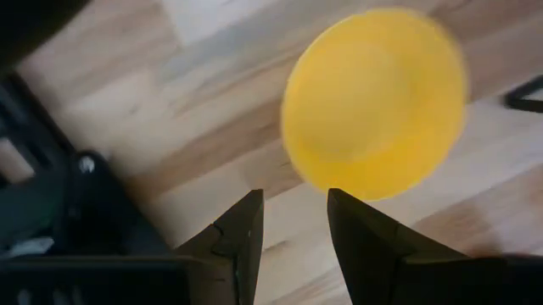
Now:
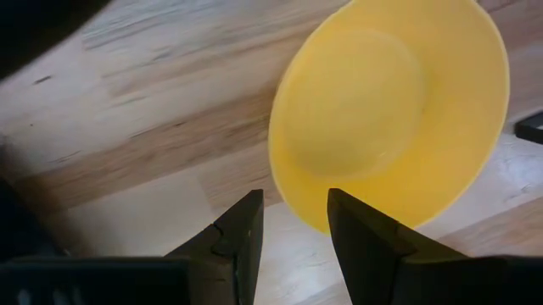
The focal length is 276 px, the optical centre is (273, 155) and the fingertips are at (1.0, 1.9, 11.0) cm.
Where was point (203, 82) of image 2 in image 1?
[235, 97]
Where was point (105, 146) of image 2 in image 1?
[175, 151]
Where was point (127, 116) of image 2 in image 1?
[187, 128]
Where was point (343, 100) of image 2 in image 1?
[341, 96]
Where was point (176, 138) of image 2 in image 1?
[221, 140]
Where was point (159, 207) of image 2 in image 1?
[213, 193]
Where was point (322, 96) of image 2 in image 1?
[325, 95]
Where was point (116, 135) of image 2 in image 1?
[181, 142]
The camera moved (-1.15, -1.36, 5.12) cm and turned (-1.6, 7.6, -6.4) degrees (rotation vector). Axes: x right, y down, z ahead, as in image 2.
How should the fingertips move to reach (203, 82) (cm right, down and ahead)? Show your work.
In image 1: (235, 97)
Lens distortion: small
Corrected for the turn = (235, 97) rotated by (1.6, -7.6, 6.4) degrees = (204, 81)
Shift in x = 204 − 203 = 1 px, too small to triangulate
Estimated depth ≈ 13.9 cm
Right of the camera = (x − centre x) × depth ÷ focal length = (203 − 273) × 13.9 ÷ 276 = -3.5 cm
Down from the camera = (y − centre y) × depth ÷ focal length = (82 − 155) × 13.9 ÷ 276 = -3.7 cm
Offset = (right, down, depth) − fingertips = (-3.5, -3.7, 13.9) − (1.0, 1.9, 11.0) = (-4.5, -5.6, 2.9) cm
Is that point where the fingertips would close? no
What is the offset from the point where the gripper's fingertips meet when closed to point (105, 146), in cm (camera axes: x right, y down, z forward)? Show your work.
In image 1: (175, 151)
Lens distortion: small
Corrected for the turn = (175, 151) rotated by (1.6, -7.6, 6.4) degrees = (133, 129)
Shift in x = 133 − 105 = 28 px
Pixels from centre = 133 − 273 = -140 px
Depth = (focal length × move right − pixels from centre × move ahead) ÷ shift = (276 × (-1.15) − (-140) × 5.12) ÷ 28 = (-317.4 − (-716.8)) ÷ 28 = 399.4 ÷ 28 = 14.3 cm
Right of the camera = (x − centre x) × depth ÷ focal length = (105 − 273) × 14.3 ÷ 276 = -8.7 cm
Down from the camera = (y − centre y) × depth ÷ focal length = (146 − 155) × 14.3 ÷ 276 = -0.5 cm
Offset = (right, down, depth) − fingertips = (-8.7, -0.5, 14.3) − (1.0, 1.9, 11.0) = (-9.7, -2.4, 3.3) cm
Is that point where the fingertips would close? no
